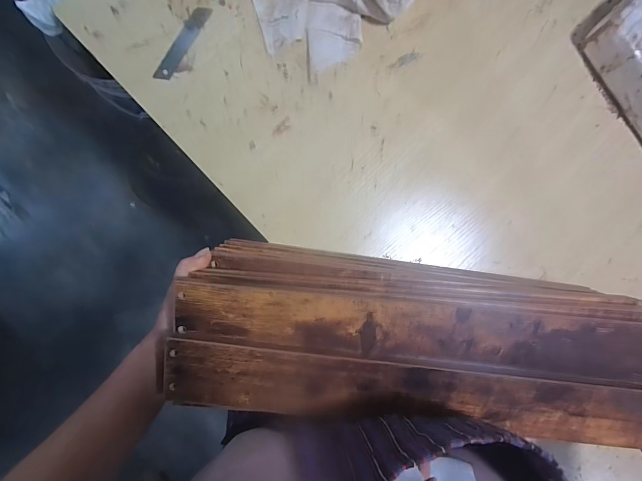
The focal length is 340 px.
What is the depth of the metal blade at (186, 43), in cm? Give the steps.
Opposite edges: (204, 7), (160, 79)
Real size ≈ 9.8 cm
Apparent size = √((204 - 160)² + (79 - 7)²) = 84 px
Depth = focal length · real size / apparent size = 340 · 9.8 / 84 = 39.7 cm
